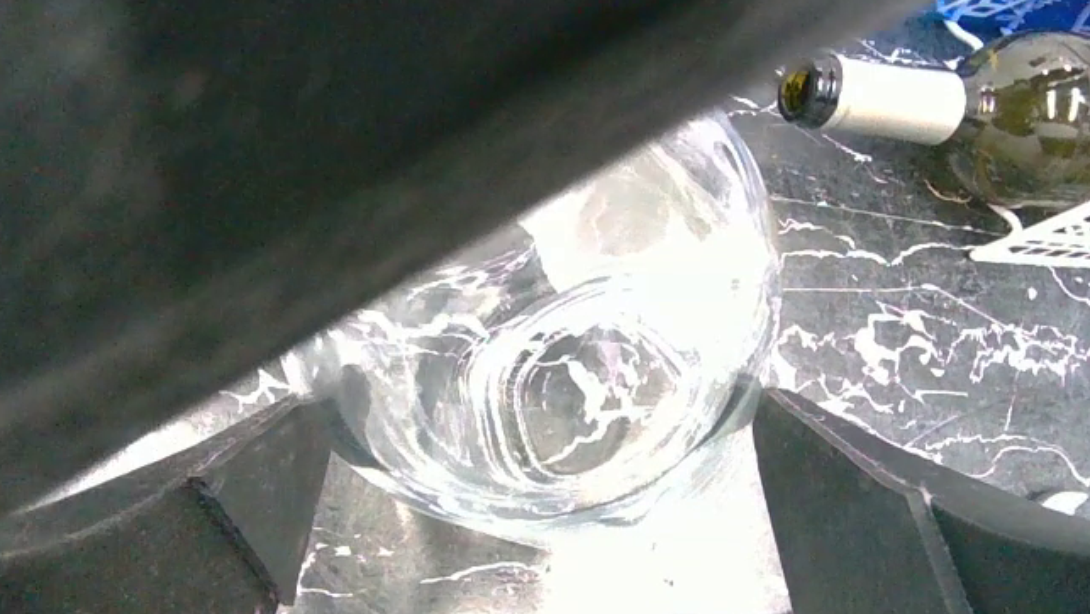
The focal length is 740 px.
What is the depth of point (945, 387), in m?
0.321
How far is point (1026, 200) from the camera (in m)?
0.313
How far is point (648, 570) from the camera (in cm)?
26.3
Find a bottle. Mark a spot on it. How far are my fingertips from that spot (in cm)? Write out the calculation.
Where the fingertips would meet: pixel (542, 403), depth ≈ 14.9 cm
Bottle: pixel (1056, 116), depth ≈ 29.4 cm
Ahead = object depth - fingertip depth = 29.4 - 14.9 = 14.5 cm
Right of the fingertips ≈ 20.6 cm
Down from the fingertips ≈ -9.7 cm
Distance = sqrt(ahead^2 + right^2 + down^2) = sqrt(14.5^2 + 20.6^2 + (-9.7)^2) = 27.0 cm
